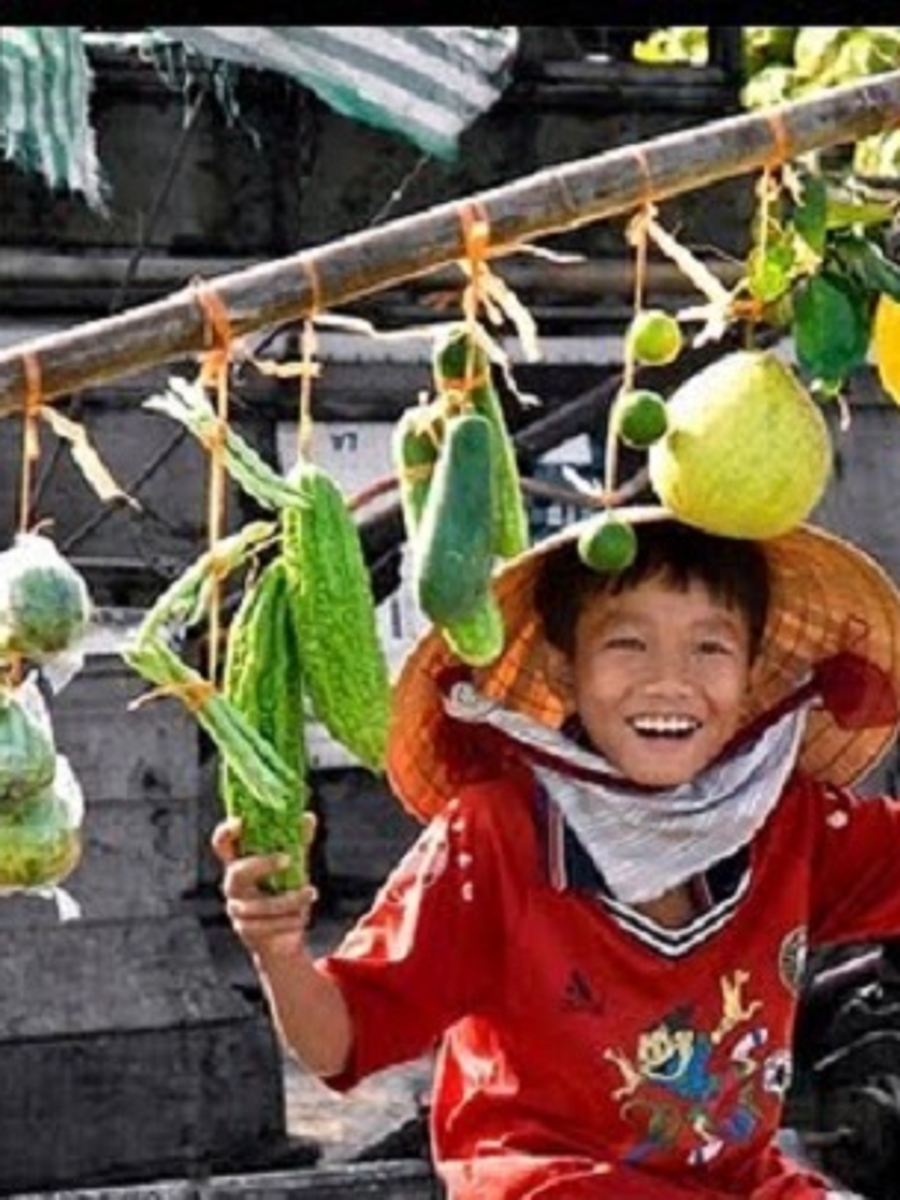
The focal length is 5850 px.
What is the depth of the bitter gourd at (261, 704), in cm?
618.0
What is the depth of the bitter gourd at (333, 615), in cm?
613.2
